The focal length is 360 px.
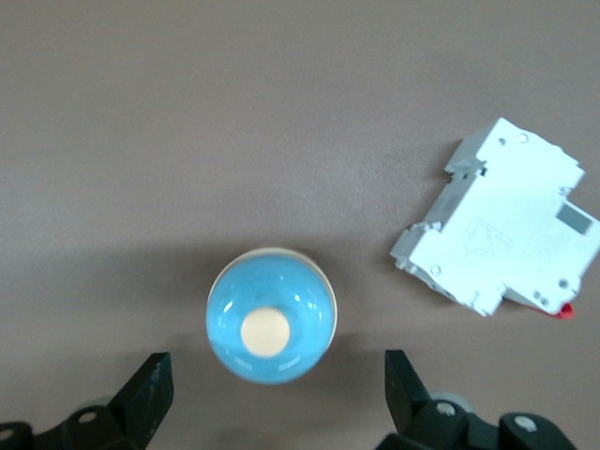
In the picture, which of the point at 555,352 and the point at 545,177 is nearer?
the point at 545,177

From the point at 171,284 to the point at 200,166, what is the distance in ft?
0.206

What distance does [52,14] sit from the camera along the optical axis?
0.610 ft

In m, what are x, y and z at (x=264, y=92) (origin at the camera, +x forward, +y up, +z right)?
(0.187, 0.069, -0.019)

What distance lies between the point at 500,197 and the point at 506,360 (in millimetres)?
92

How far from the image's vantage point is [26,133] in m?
0.186

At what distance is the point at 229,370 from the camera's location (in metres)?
0.187

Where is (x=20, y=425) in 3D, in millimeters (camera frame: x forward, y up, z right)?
(100, -55, -78)

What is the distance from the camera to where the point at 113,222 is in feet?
0.612

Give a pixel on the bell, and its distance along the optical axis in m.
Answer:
(271, 317), 0.146 m

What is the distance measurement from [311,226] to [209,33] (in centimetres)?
11.3

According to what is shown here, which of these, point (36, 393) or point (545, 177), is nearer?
point (545, 177)

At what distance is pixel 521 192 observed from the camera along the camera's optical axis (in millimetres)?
153

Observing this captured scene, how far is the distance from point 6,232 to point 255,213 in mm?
130

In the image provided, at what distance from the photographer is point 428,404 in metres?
0.108

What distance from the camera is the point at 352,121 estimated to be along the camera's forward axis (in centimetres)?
18.7

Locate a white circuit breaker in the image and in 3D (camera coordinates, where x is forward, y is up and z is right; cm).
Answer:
[496, 230], at (15.3, -0.2, 8.2)

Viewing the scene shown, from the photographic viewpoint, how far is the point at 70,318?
0.186 m

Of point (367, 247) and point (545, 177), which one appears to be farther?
point (367, 247)
